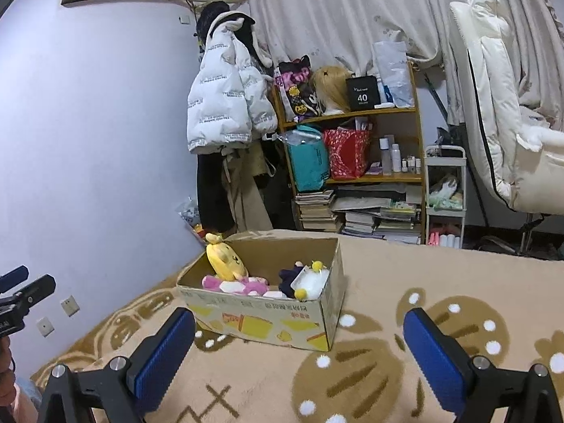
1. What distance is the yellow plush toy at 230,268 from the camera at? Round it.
~42 cm.
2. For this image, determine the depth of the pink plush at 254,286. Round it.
~41 cm.
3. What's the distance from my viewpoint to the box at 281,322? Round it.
~33 cm.
